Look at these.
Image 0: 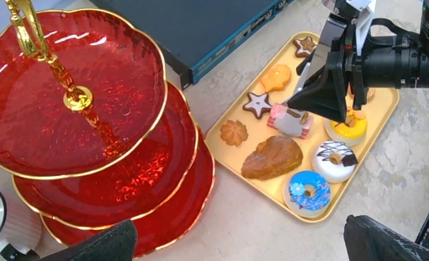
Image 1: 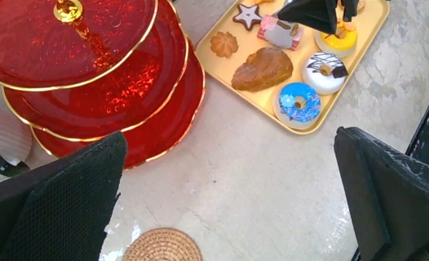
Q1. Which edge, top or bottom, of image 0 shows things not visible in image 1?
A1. top

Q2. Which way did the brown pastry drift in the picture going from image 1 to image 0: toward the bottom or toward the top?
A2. toward the bottom

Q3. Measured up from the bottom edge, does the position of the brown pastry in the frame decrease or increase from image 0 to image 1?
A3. increase

